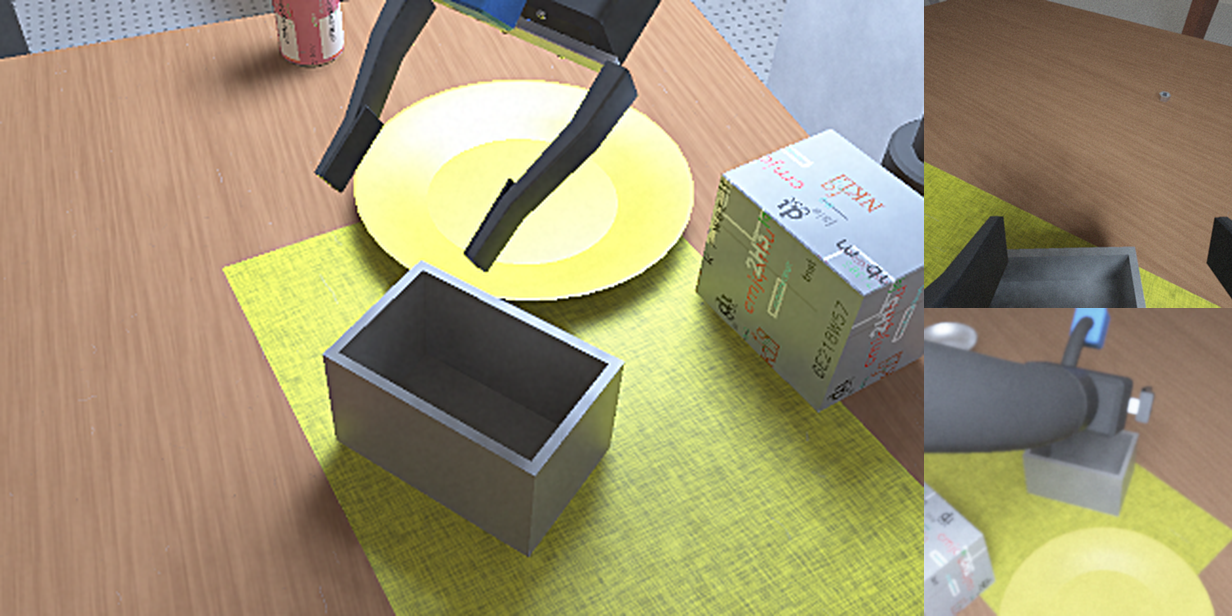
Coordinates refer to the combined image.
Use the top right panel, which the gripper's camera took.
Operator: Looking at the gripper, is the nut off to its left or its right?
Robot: Right
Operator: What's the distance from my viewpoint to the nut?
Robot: 0.430m
